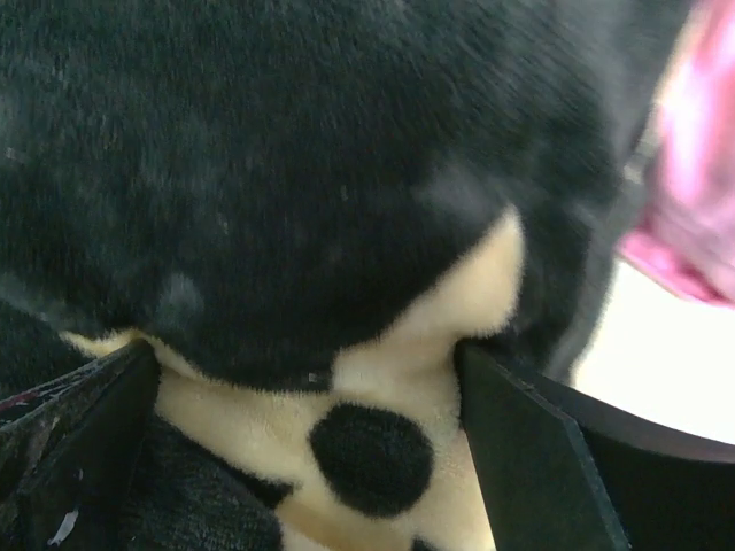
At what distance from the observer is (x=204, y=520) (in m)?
0.128

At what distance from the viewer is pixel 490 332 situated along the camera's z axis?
0.122 m

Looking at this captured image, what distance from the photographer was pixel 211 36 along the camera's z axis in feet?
0.341

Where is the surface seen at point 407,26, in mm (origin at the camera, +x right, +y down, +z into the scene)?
(8, -52, 104)

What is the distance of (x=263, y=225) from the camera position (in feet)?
0.365

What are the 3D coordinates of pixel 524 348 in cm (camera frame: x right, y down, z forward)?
(3.8, 1.8, 12.7)

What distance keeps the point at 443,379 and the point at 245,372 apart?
5.0 centimetres

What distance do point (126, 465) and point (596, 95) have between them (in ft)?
0.470

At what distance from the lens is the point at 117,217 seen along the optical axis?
11.2 centimetres

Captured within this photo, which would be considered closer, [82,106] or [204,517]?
[82,106]

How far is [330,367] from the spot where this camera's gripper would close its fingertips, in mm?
25

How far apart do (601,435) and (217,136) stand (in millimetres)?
93

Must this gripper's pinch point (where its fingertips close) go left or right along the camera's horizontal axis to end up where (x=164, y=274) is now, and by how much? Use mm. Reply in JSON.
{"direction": "left", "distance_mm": 30}

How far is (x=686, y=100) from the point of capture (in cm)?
18.4

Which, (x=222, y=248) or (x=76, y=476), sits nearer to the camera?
(x=76, y=476)

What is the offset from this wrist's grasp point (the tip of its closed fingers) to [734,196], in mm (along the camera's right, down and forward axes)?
(132, -46, 17)

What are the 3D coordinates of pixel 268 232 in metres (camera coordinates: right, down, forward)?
(-0.023, -0.010, 0.112)

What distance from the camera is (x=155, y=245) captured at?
0.113 meters

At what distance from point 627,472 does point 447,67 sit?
0.081m

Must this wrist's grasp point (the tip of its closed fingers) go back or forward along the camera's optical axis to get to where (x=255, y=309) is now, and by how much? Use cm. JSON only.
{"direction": "back", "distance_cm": 3.2}

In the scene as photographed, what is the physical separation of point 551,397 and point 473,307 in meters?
0.029

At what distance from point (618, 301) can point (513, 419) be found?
134 millimetres

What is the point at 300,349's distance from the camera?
121 mm

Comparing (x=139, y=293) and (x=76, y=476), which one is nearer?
(x=76, y=476)

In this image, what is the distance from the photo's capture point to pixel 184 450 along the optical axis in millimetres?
128
